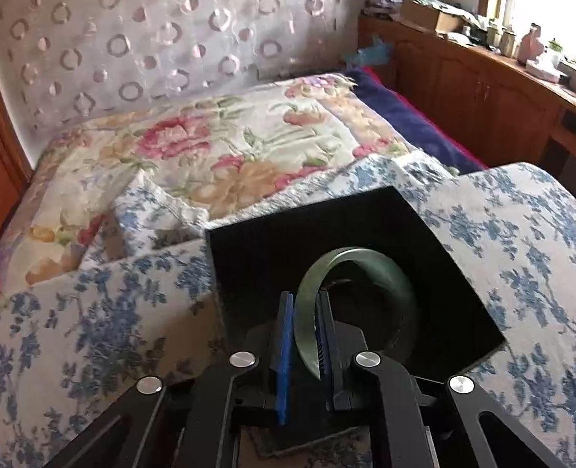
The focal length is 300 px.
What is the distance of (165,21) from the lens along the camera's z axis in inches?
53.33

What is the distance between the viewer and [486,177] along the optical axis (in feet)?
0.943

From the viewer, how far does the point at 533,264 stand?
0.206 metres

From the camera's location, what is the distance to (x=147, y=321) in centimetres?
19.6

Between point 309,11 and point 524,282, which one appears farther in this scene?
point 309,11

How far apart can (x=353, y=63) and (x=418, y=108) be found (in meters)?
0.466

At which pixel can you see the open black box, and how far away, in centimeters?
(257,245), 18.7 centimeters

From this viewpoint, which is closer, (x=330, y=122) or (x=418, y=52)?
(x=330, y=122)

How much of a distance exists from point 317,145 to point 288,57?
130.4 centimetres

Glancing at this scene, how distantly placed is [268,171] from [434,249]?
0.644 meters

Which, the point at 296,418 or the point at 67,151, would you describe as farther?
the point at 67,151

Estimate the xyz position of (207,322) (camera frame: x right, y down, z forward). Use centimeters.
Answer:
(-5.6, 6.1, 19.6)

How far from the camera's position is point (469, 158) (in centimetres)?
79.1

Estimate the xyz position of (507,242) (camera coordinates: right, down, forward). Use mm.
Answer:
(202, 10, 226)

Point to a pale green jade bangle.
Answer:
[355, 264]

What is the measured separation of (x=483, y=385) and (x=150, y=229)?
62.6cm

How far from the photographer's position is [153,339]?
187 millimetres

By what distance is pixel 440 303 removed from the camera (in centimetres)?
16.2

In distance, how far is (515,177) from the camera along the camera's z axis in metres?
0.289

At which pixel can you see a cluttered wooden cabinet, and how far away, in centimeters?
(502, 88), 97.5 centimeters
